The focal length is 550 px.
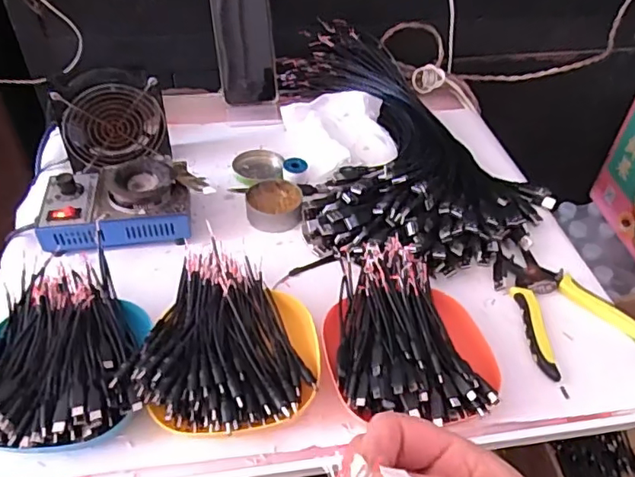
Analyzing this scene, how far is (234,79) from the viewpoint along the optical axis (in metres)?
0.760

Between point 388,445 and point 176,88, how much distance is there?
706mm

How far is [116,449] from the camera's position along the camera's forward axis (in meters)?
0.423

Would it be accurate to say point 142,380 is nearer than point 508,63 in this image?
Yes

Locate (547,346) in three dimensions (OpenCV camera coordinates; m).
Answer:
(0.205, 0.096, 0.490)

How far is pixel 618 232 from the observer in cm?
102.6

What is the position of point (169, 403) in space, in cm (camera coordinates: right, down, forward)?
(-10.8, 12.1, 40.3)

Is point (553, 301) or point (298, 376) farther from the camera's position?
point (553, 301)

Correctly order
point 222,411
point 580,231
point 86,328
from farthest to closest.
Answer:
point 580,231 → point 86,328 → point 222,411

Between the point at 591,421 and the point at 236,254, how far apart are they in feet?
1.106

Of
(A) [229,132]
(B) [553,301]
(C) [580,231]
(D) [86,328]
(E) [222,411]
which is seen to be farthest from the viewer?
(C) [580,231]

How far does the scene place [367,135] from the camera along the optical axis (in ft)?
2.357

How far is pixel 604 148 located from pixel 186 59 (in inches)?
29.82

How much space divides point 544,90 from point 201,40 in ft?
1.991

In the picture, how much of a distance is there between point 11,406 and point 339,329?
0.844 ft

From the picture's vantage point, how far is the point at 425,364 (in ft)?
1.419

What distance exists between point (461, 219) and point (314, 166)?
198 mm

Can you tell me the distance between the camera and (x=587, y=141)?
1.009 meters

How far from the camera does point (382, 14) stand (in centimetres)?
83.0

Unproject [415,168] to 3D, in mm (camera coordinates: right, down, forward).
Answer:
(113, -81, 633)

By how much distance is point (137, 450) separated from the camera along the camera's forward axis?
1.387ft

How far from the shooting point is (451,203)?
59.3 centimetres

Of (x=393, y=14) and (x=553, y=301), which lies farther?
(x=393, y=14)
